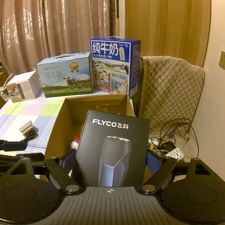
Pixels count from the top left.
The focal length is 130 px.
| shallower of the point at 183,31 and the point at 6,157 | the point at 6,157 |
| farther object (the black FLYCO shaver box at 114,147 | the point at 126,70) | the point at 126,70 |
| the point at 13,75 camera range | 106.8 cm |
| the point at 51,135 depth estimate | 28.5 cm |
